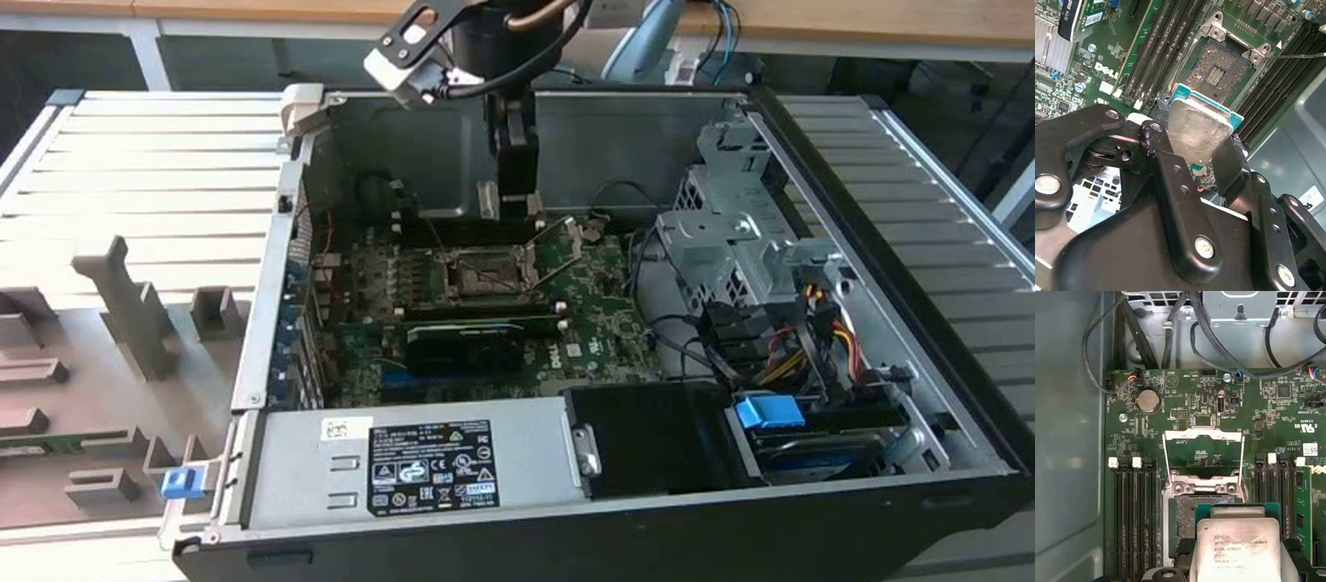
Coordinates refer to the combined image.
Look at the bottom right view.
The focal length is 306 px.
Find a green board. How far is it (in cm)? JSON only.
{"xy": [1323, 405], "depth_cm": 26.6}
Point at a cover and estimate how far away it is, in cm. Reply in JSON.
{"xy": [1203, 433], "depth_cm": 26.7}
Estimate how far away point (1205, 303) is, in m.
0.20
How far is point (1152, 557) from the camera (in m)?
0.27
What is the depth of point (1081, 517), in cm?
23.2
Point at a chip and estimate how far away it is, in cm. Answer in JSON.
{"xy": [1238, 555], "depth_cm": 15.4}
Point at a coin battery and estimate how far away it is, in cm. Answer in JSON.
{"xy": [1147, 401], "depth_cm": 27.1}
